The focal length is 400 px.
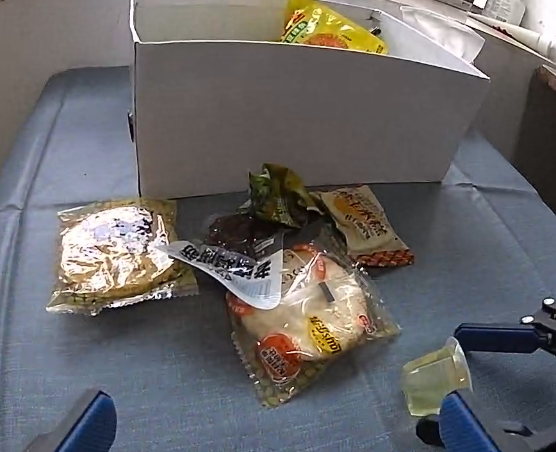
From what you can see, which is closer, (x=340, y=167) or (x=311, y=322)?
(x=311, y=322)

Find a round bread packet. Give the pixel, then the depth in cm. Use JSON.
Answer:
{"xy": [310, 329], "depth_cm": 20.2}

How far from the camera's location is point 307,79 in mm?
251

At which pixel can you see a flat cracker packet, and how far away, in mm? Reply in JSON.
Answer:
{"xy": [115, 255], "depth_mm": 216}

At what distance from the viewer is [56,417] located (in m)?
0.16

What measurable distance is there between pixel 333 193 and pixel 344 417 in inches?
6.34

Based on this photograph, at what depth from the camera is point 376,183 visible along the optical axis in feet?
1.14

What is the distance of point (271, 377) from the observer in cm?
19.3

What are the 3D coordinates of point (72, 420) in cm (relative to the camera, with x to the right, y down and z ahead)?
(-5.5, 4.9, 8.4)

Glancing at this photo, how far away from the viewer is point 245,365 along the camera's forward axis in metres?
0.20

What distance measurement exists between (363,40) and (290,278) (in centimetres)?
23.7

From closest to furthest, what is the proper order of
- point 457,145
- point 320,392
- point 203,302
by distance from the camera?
point 320,392 < point 203,302 < point 457,145

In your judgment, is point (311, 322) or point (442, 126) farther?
point (442, 126)

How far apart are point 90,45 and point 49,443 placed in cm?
51.7

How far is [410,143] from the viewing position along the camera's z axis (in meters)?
0.33

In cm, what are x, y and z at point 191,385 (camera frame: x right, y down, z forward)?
(-4.4, 8.0, 18.6)

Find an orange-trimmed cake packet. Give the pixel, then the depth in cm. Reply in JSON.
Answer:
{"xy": [368, 226], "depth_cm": 27.2}

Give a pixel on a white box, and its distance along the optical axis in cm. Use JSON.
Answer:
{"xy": [288, 117], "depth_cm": 26.8}

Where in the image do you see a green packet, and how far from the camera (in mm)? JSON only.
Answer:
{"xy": [278, 197], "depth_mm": 242}

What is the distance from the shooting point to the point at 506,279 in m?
0.29

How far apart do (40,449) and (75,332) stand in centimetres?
13.6

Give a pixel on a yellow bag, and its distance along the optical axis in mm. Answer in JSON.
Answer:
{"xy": [330, 27], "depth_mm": 344}

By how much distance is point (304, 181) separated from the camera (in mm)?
316
